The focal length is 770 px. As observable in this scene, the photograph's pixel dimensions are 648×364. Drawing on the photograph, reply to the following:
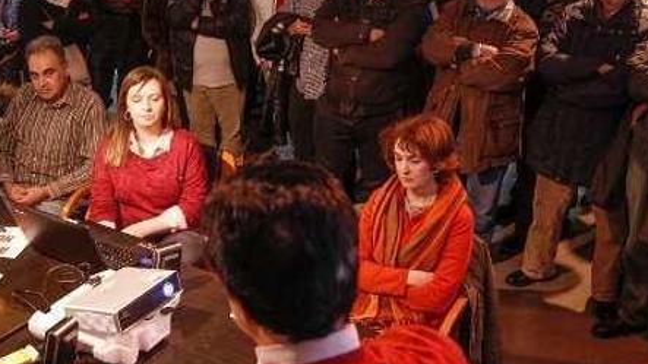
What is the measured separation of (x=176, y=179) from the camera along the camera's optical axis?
313cm

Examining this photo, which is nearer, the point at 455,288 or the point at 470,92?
the point at 455,288

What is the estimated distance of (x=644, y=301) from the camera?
3.70 m

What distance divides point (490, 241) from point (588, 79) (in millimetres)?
1240

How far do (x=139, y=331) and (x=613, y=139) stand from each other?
245cm

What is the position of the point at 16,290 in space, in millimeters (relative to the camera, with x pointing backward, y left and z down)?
(-2483, 1002, 352)

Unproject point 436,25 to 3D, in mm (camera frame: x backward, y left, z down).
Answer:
(-3889, -562, -788)

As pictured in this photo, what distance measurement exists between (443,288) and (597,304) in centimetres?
153

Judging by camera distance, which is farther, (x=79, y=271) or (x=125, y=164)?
(x=125, y=164)

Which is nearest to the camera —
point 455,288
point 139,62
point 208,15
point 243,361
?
point 243,361

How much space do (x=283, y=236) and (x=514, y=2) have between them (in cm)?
340

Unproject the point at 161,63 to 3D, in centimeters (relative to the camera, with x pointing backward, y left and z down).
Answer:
(-526, 113, -82)

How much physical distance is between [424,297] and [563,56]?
160 centimetres

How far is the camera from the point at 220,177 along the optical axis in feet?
10.8

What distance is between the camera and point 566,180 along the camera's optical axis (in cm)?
379

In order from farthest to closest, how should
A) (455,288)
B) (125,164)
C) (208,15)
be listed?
(208,15)
(125,164)
(455,288)

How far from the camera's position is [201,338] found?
2.25m

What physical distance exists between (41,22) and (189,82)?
1.18 meters

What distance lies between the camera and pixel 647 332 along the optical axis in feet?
12.4

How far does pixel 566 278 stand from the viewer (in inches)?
165

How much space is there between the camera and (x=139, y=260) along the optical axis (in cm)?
238

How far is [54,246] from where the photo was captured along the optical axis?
8.52 ft

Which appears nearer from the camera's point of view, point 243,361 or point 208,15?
point 243,361
